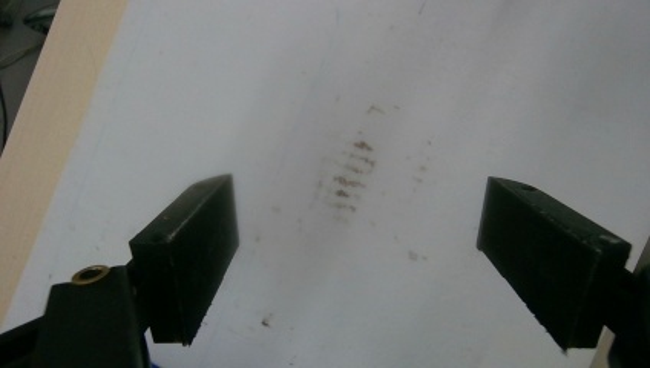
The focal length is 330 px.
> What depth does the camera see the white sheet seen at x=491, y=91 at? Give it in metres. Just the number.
0.277
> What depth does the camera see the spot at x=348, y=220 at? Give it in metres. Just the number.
0.290
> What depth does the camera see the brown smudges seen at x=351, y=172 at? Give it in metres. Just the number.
0.291
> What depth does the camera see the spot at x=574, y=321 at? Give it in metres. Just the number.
0.069
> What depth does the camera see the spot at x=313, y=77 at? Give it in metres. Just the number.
0.296
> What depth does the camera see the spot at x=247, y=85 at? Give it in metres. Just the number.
0.304
